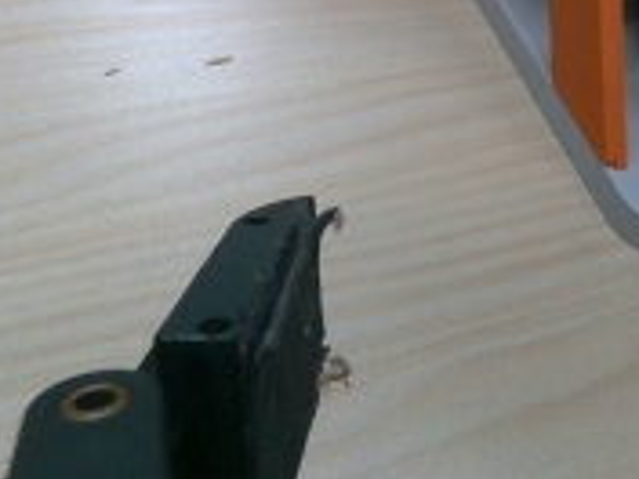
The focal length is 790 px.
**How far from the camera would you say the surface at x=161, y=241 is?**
21.5 centimeters

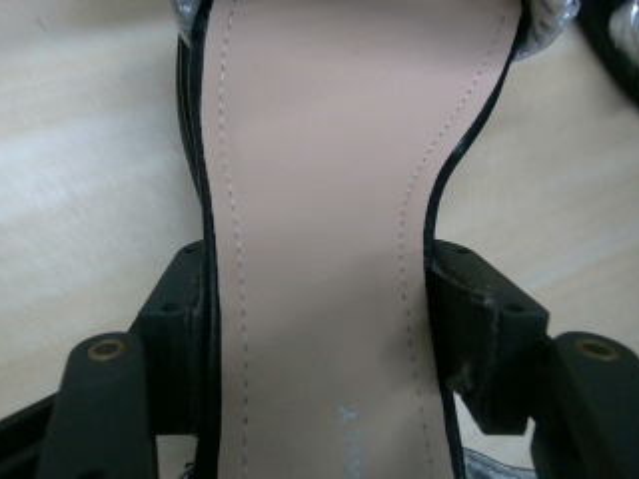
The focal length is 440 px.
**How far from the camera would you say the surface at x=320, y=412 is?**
7.7 centimeters

